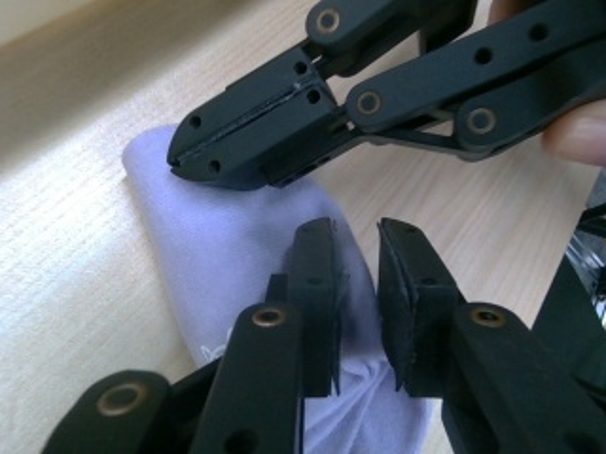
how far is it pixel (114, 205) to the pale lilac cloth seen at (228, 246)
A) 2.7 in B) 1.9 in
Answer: B
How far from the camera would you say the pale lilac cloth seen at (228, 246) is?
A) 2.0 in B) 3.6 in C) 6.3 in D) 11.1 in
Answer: B
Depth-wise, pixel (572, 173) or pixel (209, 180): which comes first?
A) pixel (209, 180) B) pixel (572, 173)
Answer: A
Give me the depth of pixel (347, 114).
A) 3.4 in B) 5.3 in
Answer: A
